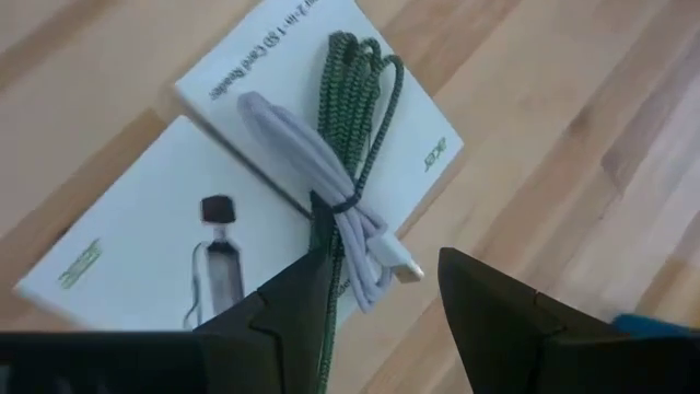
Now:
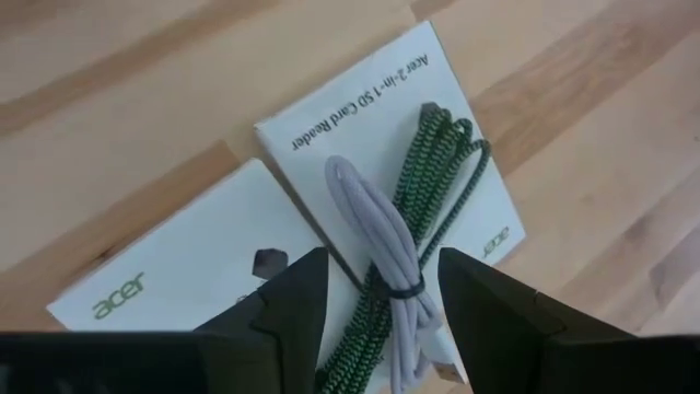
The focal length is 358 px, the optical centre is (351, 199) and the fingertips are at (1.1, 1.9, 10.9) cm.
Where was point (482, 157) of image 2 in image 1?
[397, 72]
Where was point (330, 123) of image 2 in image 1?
[242, 68]
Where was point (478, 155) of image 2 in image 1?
[393, 72]
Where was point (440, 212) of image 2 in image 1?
[370, 133]
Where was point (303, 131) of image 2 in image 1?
[218, 81]
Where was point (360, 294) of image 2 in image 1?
[311, 223]
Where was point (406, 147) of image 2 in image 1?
[319, 75]
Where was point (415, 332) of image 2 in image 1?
[364, 242]
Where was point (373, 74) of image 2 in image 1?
[273, 15]
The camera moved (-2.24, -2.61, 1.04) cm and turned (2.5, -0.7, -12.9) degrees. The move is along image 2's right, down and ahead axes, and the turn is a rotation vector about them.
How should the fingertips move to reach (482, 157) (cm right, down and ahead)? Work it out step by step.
Same point in image 1: (397, 72)
Lens distortion: small
Without the rotation = (397, 72) rotated by (-2.5, 0.7, 12.9) degrees = (426, 103)
Shift in x = 426 - 482 = -56 px
Pixels from centre = 426 - 351 = 75 px
Depth = (focal length · move right - pixels from centre · move ahead) / shift = (358 · (-2.24) - 75 · 1.04) / (-56) = (-801.92 - 78) / (-56) = -879.92 / (-56) = 15.7 cm
Right of the camera = (x - centre x) · depth / focal length = (482 - 351) · 15.7 / 358 = 5.7 cm
Down from the camera = (y - centre y) · depth / focal length = (157 - 199) · 15.7 / 358 = -1.8 cm
Offset = (right, down, depth) - fingertips = (5.7, -1.8, 15.7) - (1.1, 1.9, 10.9) = (4.6, -3.7, 4.8) cm
Between the fingers? no
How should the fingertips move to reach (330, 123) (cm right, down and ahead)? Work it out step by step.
Same point in image 1: (242, 68)
Lens distortion: small
Without the rotation = (242, 68) rotated by (-2.5, 0.7, 12.9) degrees = (278, 66)
Shift in y = 66 - 123 = -57 px
Pixels from centre = 66 - 199 = -133 px
Depth = (focal length · move down - pixels from centre · move ahead) / shift = (358 · (-2.61) - (-133) · 1.04) / (-57) = (-934.38 - (-138.32)) / (-57) = -796.06 / (-57) = 14.0 cm
Right of the camera = (x - centre x) · depth / focal length = (330 - 351) · 14.0 / 358 = -0.8 cm
Down from the camera = (y - centre y) · depth / focal length = (123 - 199) · 14.0 / 358 = -3.0 cm
Offset = (right, down, depth) - fingertips = (-0.8, -3.0, 14.0) - (1.1, 1.9, 10.9) = (-1.9, -4.9, 3.1) cm
Between the fingers? no
